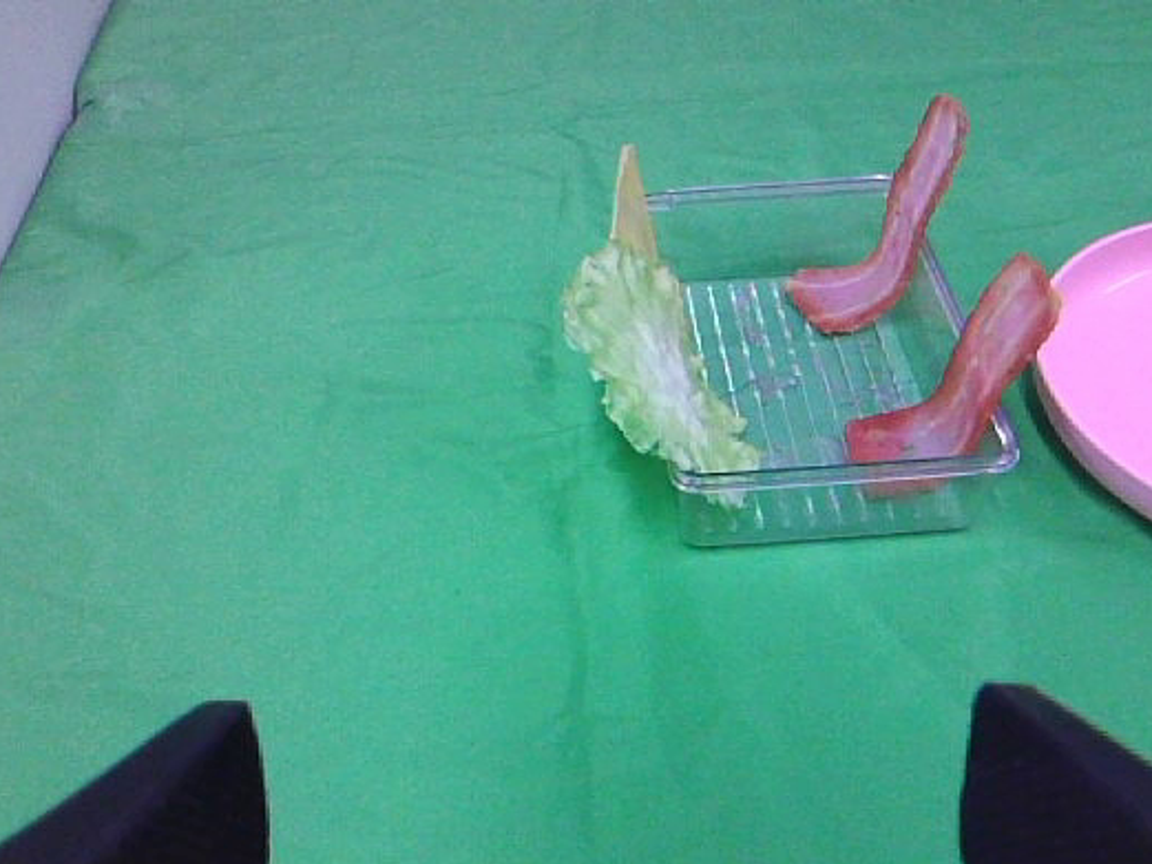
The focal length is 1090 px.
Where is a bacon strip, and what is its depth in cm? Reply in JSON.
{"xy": [841, 299], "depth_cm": 53.8}
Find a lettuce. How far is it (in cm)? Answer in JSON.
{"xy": [624, 314], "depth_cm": 43.7}
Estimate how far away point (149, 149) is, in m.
0.653
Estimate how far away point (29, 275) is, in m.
0.576
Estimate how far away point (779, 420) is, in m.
0.496
